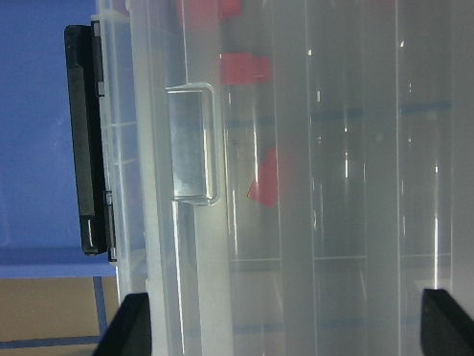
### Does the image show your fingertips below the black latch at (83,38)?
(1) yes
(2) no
1

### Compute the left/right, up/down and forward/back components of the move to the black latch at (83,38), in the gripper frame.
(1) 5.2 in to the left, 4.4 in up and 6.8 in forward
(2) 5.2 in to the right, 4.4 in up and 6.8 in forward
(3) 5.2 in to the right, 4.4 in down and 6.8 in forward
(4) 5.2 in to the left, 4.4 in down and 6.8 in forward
1

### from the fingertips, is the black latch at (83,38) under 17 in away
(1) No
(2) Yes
2

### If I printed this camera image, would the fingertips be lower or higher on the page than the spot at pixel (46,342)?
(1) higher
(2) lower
1

